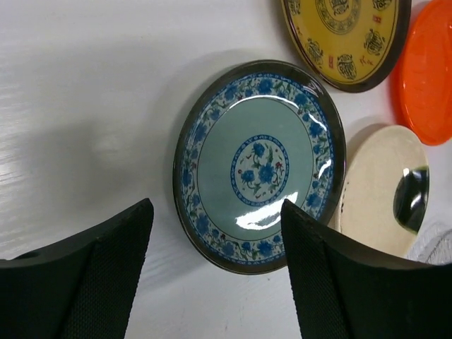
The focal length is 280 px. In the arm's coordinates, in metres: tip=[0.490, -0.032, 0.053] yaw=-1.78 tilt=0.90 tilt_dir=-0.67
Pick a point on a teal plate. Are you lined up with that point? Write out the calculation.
Teal plate: at (261, 144)
Spot straight below the gripper: (191, 193)
Offset right in the image ≈ 0.057 m
Offset up in the image ≈ 0.031 m
Image right, in the arm's axes = (cos(yaw), sin(yaw)) = (cos(-1.78), sin(-1.78)) = (-0.208, -0.978)
Image up, in the arm's axes = (-sin(yaw), cos(yaw)) = (0.978, -0.208)
Move = offset right × image right + offset up × image up = 0.057 × (-0.208, -0.978) + 0.031 × (0.978, -0.208) = (0.018, -0.062) m
Target = tip + move = (0.490, -0.032) + (0.018, -0.062) = (0.508, -0.094) m
Length of the move = √(0.018² + (-0.062)²) = 0.065 m
Lined up (within 0.02 m)? 0.065 ≥ 0.02, so no
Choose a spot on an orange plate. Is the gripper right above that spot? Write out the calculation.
Orange plate: at (426, 67)
Spot straight below the gripper: (191, 193)
Offset right in the image ≈ 0.267 m
Offset up in the image ≈ 0.115 m
Image right, in the arm's axes = (cos(yaw), sin(yaw)) = (cos(-1.78), sin(-1.78)) = (-0.208, -0.978)
Image up, in the arm's axes = (-sin(yaw), cos(yaw)) = (0.978, -0.208)
Move = offset right × image right + offset up × image up = 0.267 × (-0.208, -0.978) + 0.115 × (0.978, -0.208) = (0.057, -0.285) m
Target = tip + move = (0.490, -0.032) + (0.057, -0.285) = (0.547, -0.317) m
Length of the move = √(0.057² + (-0.285)²) = 0.291 m
Lined up (within 0.02 m)? 0.291 ≥ 0.02, so no
